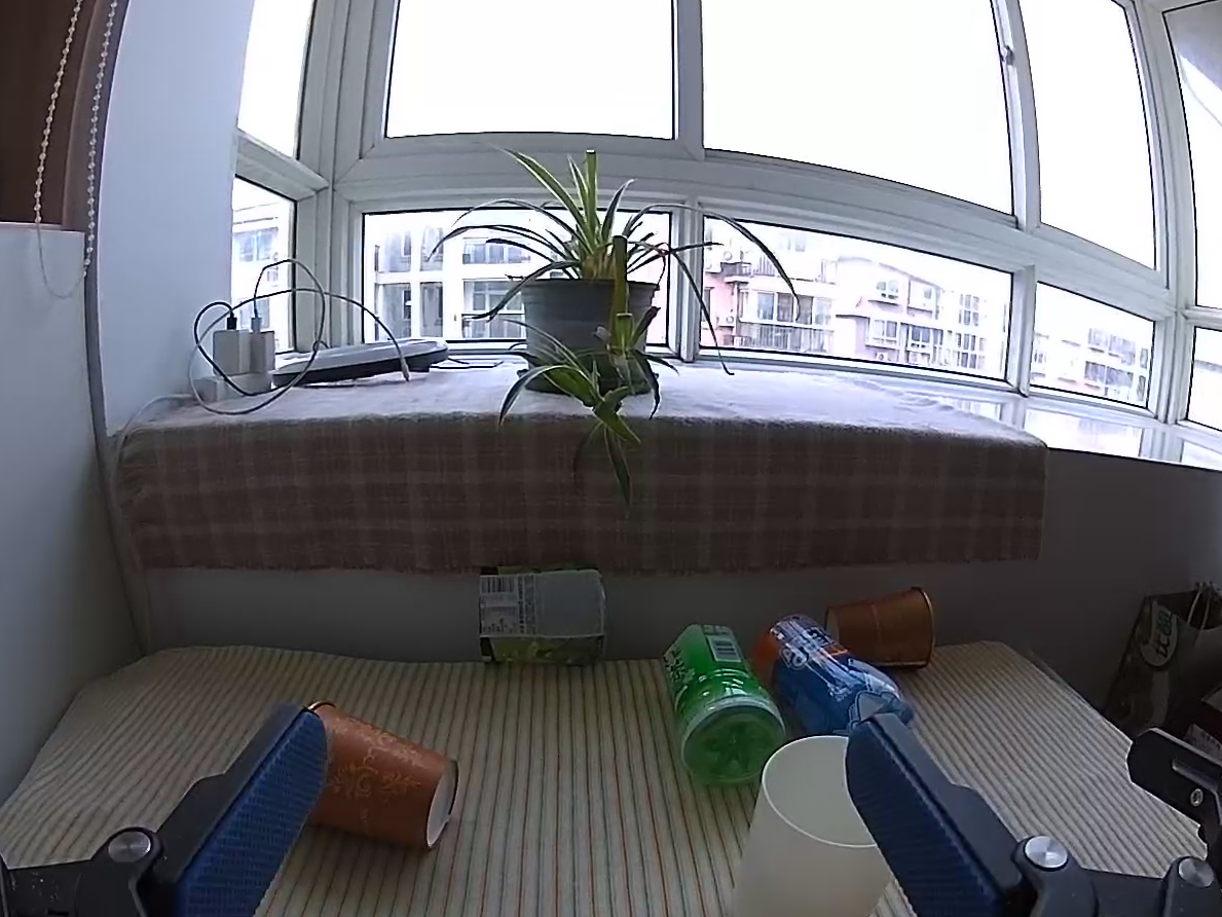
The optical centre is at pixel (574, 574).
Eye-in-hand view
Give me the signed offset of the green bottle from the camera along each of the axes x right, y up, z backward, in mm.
(91, -111, -358)
